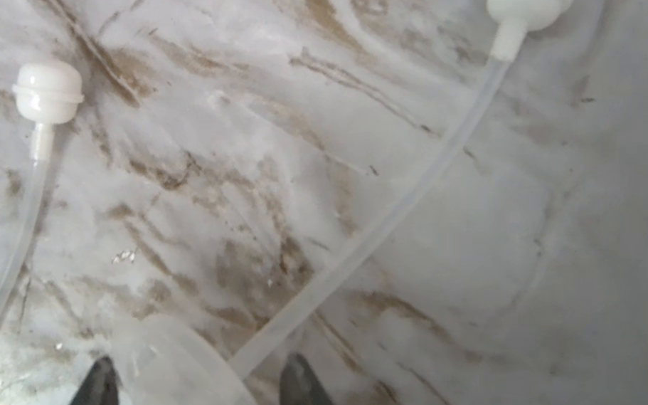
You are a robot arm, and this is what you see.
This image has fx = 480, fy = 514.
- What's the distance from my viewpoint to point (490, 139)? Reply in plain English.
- From the viewpoint of this photo, point (490, 139) is 5.6 inches away.
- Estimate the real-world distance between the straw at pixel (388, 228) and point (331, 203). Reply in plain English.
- The distance of the straw at pixel (388, 228) from point (331, 203) is about 0.6 inches.
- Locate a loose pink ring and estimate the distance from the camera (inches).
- The camera can't see the loose pink ring from here.
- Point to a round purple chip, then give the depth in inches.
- I don't see any round purple chip in this image.
